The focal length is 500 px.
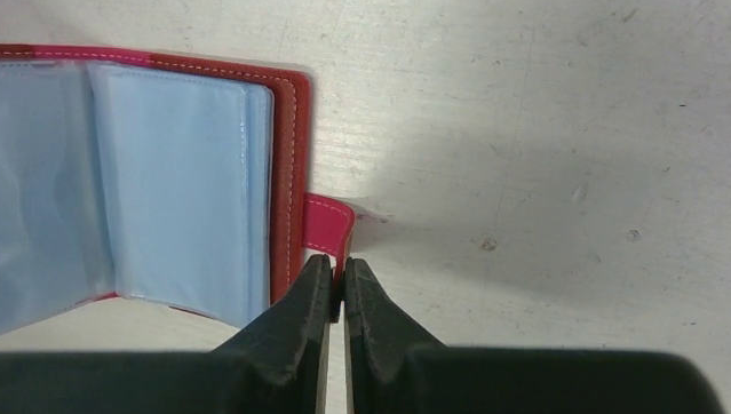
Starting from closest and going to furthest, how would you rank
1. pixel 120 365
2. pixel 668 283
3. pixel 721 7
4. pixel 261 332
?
pixel 120 365 < pixel 261 332 < pixel 721 7 < pixel 668 283

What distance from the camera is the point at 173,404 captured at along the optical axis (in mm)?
31

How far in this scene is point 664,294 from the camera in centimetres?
16.1

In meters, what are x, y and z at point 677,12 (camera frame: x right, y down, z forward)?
(0.082, -0.051, 0.132)

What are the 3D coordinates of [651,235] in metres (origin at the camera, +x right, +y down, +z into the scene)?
(0.088, 0.009, 0.155)

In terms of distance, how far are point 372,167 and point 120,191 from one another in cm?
9.9

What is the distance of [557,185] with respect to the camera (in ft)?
0.51

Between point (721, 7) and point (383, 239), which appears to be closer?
point (721, 7)

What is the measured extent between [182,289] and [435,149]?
0.367 feet

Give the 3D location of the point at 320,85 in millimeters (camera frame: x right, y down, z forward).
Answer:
(-15, -40, 161)

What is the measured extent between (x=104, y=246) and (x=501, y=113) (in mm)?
159

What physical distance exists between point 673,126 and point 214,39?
143 mm

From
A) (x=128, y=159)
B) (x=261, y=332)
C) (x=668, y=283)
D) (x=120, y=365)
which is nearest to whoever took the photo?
(x=120, y=365)

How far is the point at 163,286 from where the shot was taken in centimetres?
19.5

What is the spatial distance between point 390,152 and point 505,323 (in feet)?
0.24

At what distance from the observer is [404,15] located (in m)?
0.15

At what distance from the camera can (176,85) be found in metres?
0.17

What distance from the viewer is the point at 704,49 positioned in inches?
5.27

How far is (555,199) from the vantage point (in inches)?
6.21

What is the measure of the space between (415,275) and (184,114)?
98mm

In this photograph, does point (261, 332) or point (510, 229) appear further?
point (510, 229)

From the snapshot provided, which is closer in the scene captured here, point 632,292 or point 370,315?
point 370,315

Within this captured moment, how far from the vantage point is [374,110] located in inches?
6.29
